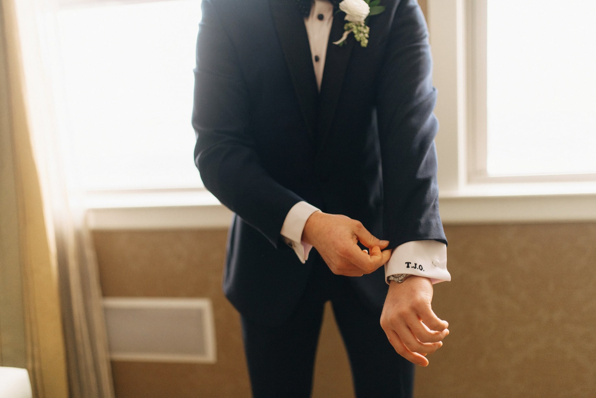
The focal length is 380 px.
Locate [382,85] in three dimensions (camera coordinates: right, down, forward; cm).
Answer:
(17, -23, 79)

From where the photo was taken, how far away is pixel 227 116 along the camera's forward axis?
30.7 inches

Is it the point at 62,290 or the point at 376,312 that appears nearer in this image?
the point at 376,312

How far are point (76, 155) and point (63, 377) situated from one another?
0.88 m

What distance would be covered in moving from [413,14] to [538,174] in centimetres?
99

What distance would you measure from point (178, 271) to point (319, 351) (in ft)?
2.17

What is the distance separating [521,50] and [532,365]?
117 centimetres

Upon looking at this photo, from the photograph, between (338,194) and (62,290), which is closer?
(338,194)

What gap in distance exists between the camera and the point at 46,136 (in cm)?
145

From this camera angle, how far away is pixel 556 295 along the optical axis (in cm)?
136

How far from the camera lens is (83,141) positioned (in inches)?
69.0

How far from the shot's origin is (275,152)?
84 centimetres

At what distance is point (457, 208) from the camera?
1361 mm

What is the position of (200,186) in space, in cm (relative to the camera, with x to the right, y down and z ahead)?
(-43, -6, 169)

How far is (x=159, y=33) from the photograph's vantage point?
1.67m

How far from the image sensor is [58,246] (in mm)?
1535

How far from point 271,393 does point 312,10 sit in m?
0.90

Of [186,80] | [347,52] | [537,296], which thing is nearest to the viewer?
[347,52]

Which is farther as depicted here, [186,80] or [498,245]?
[186,80]

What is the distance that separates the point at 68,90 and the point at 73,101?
101 mm

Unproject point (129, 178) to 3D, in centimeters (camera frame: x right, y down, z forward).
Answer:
(-79, -10, 179)

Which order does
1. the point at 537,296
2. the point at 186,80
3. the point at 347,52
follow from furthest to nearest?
the point at 186,80
the point at 537,296
the point at 347,52

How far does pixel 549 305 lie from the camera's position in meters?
1.37
